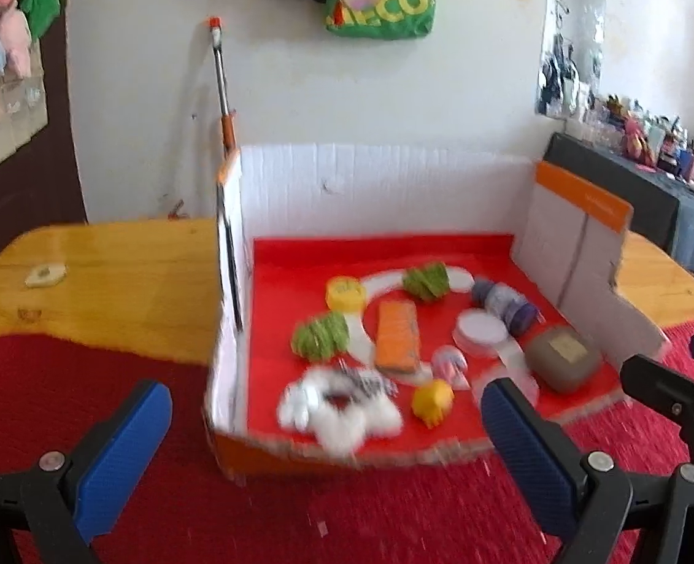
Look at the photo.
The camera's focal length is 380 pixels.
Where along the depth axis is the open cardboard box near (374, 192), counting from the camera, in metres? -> 0.314 metres
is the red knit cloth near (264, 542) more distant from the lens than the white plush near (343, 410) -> no
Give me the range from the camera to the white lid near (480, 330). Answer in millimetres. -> 253 millimetres
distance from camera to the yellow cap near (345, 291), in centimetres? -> 28.1 centimetres
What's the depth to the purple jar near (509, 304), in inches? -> 10.2 inches
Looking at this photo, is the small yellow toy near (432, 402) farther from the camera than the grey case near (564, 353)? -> no
